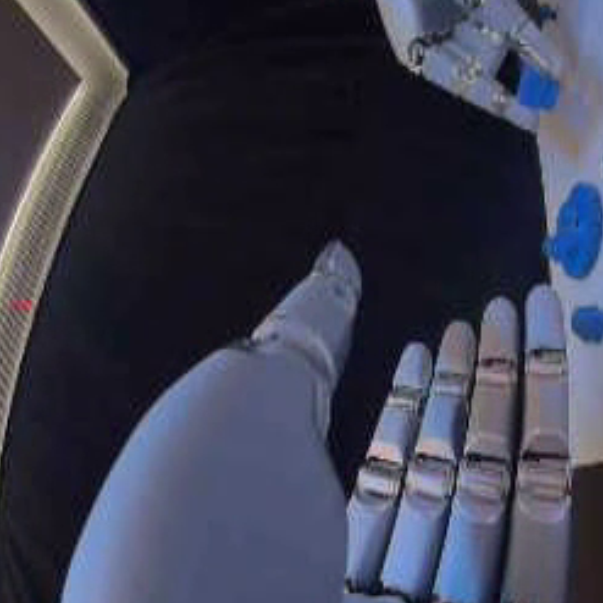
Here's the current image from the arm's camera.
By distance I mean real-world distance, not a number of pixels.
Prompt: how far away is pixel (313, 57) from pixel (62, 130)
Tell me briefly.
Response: Just about 1.256 meters.

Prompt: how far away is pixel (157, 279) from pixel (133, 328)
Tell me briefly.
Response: Just about 0.139 meters.

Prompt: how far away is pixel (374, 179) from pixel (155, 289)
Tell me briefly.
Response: Just about 0.679 meters.

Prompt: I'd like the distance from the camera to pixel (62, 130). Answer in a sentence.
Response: I'd estimate 1.405 meters.

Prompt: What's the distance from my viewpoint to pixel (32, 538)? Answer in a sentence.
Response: Pixel (32, 538) sits about 0.764 meters away.

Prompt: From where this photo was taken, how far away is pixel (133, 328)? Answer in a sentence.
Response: It's roughly 0.928 meters from the lens.

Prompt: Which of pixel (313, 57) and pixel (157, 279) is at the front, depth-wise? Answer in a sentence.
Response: Pixel (157, 279) is closer.

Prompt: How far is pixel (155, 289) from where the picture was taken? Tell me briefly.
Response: Maybe 0.957 meters.

